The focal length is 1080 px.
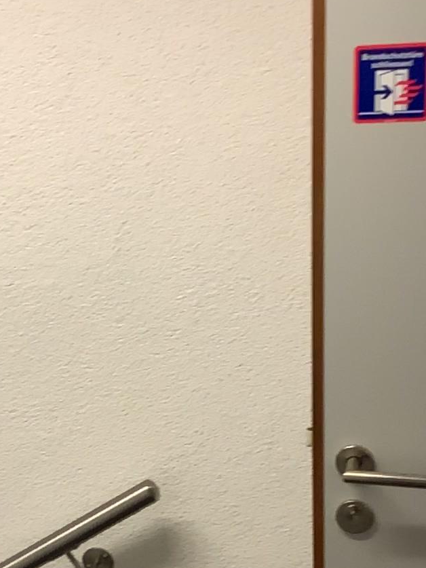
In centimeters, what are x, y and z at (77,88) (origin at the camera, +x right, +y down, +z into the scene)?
(-21, -30, 172)

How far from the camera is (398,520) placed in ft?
4.98

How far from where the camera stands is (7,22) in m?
1.71

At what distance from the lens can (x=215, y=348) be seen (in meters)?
1.80

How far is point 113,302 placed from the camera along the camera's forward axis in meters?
1.81

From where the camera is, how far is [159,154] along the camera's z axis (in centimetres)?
173

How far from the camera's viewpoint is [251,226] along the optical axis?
173 centimetres

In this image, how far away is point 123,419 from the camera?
1.86 m

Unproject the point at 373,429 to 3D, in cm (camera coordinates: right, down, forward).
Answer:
(22, 20, 149)

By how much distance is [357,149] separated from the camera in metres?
1.41

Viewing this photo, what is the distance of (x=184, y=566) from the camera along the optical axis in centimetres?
192
